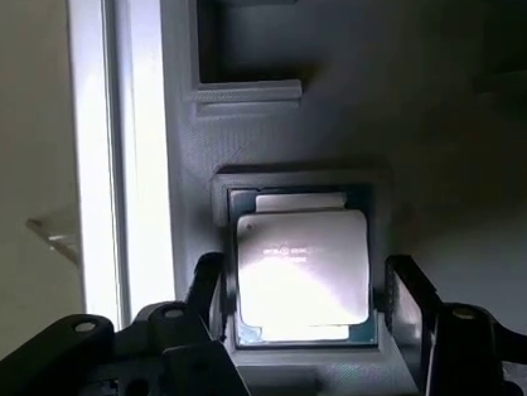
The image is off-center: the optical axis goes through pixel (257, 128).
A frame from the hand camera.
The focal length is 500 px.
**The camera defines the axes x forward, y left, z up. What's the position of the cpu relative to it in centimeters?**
(15.8, -1.4, -4.7)

